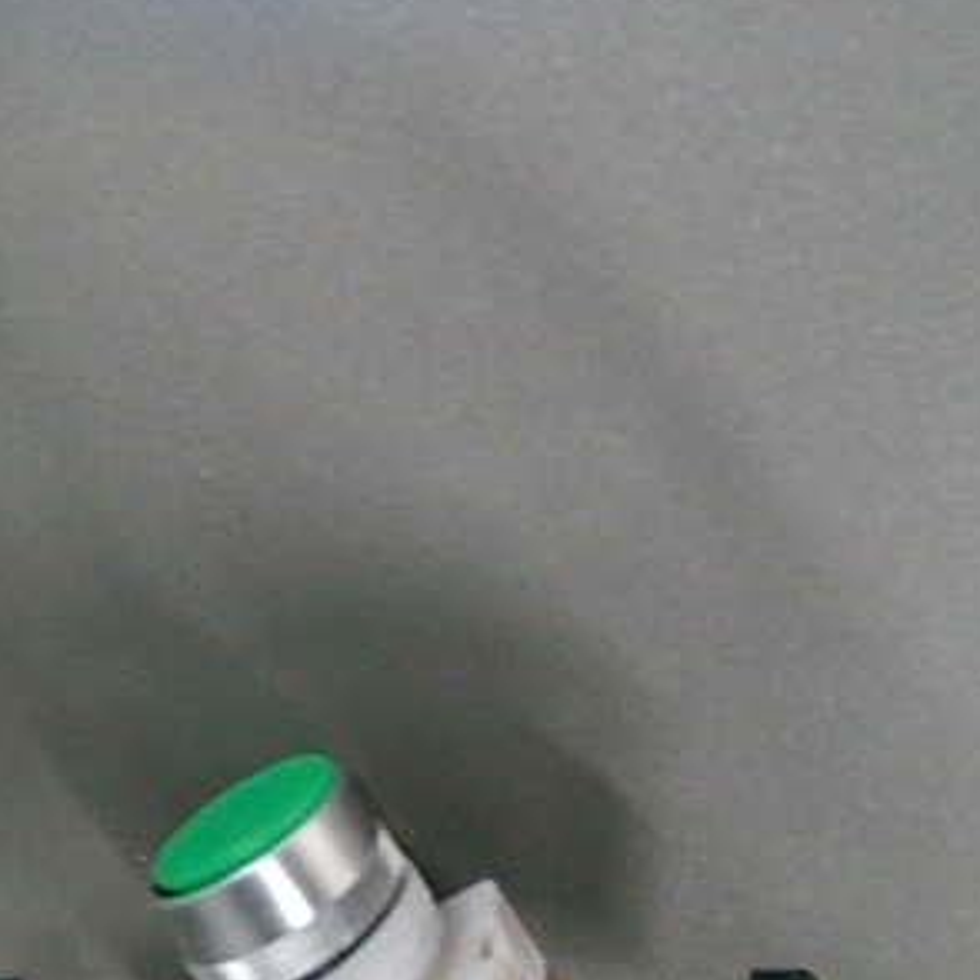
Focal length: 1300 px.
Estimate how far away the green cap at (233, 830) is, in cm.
14.4
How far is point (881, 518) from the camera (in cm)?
15.3
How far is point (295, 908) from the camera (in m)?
0.14
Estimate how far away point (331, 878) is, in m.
0.14
